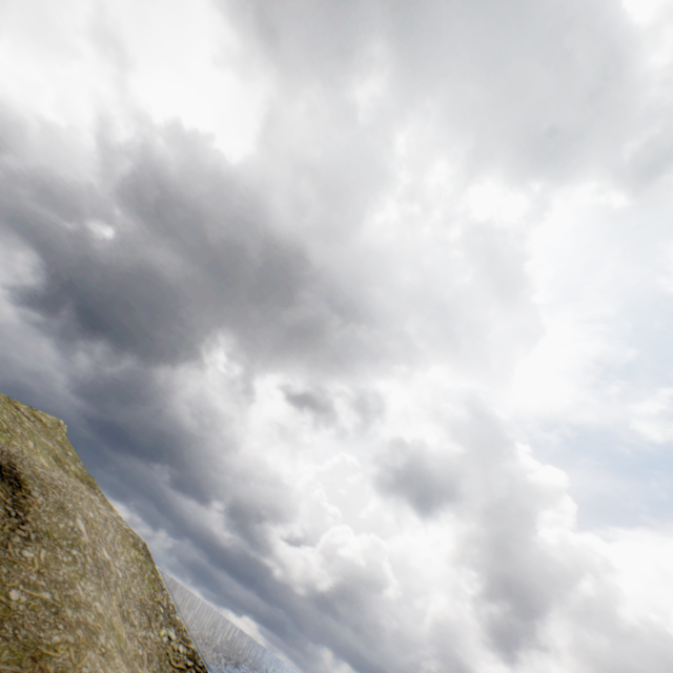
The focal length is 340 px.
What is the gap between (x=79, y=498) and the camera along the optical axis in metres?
33.4

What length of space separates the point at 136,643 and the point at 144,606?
526 cm

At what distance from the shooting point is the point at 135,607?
33094mm

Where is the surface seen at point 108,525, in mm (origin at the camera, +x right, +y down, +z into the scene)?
(-25815, 21403, 38156)

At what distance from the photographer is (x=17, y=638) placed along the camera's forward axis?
17219 mm

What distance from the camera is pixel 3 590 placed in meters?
19.0

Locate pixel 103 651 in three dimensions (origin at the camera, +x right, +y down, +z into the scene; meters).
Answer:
(-14.64, 19.80, 21.16)

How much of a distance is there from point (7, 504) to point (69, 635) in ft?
37.8

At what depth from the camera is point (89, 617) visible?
74.1 feet

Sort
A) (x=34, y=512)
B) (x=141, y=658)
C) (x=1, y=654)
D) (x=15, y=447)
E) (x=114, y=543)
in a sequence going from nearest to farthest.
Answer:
1. (x=1, y=654)
2. (x=34, y=512)
3. (x=141, y=658)
4. (x=15, y=447)
5. (x=114, y=543)

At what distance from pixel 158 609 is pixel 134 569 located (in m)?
5.14

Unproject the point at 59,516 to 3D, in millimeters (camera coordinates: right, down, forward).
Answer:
(-22979, 14956, 27906)

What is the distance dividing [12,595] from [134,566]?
23056mm

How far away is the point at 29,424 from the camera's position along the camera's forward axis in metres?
47.4

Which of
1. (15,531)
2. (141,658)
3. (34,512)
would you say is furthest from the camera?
(141,658)

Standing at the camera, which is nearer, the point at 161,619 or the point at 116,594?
the point at 116,594

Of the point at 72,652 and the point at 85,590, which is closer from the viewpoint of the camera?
the point at 72,652

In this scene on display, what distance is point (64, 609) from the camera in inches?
825

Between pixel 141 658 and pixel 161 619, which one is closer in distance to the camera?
pixel 141 658

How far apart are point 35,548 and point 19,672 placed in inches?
366

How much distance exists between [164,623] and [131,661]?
11426 mm

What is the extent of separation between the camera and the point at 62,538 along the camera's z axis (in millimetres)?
26625

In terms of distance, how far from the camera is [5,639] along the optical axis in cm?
1678
